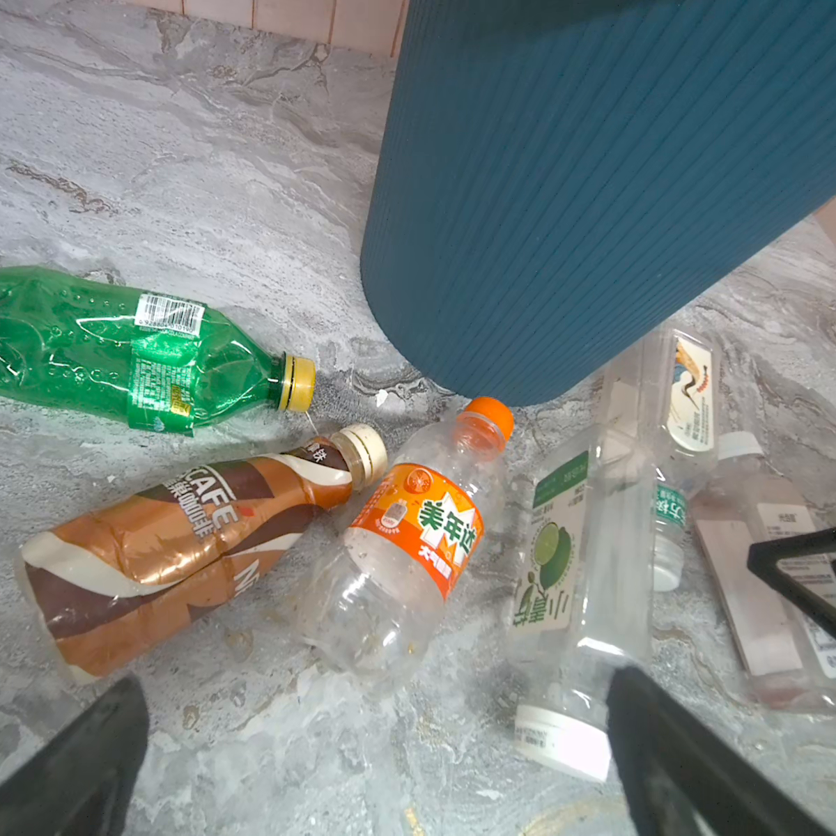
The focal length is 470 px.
Prompt: Looking at the brown bottle at (142, 564), how wide is it? (in mm)
Response: Close to 52 mm.

Prompt: Is the orange-label bottle at (421, 512) farther from the camera than the brown bottle at (142, 564), or is it the other way around?
Response: It's the orange-label bottle.

Prompt: Along whichever side is longest, how long is the brown bottle at (142, 564)? (in mm)
Response: Roughly 158 mm at its longest.

